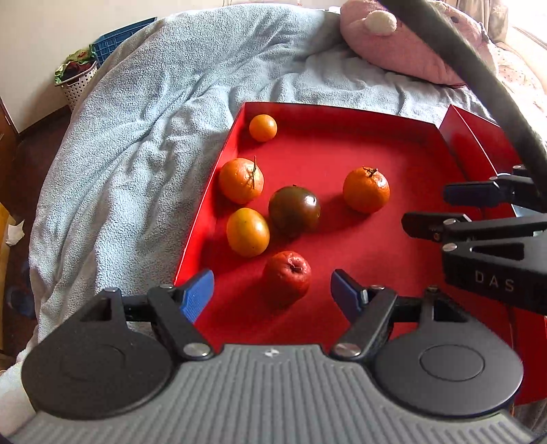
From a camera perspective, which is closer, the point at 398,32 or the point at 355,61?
the point at 398,32

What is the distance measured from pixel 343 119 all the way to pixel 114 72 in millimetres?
353

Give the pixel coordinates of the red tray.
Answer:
(342, 113)

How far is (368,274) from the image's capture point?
0.599 ft

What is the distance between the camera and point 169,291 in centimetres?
10.1

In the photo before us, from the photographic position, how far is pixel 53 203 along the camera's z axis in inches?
10.22

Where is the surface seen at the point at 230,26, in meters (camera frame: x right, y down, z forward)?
(-0.073, -0.325, 0.350)

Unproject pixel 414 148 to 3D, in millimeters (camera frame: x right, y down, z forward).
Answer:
(173, -82, 271)

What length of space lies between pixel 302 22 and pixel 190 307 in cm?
54.2

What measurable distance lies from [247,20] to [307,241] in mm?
410

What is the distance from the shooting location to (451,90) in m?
0.438

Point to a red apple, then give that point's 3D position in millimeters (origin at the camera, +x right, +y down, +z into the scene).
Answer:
[287,278], at (9, 39, 153)

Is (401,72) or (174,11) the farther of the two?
(174,11)

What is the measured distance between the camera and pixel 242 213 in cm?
18.4

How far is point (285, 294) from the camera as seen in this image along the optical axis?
0.155m

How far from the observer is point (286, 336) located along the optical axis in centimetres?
15.7

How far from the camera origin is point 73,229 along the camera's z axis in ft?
0.792

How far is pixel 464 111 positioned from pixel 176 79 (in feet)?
1.401

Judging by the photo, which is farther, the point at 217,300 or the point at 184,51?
the point at 184,51
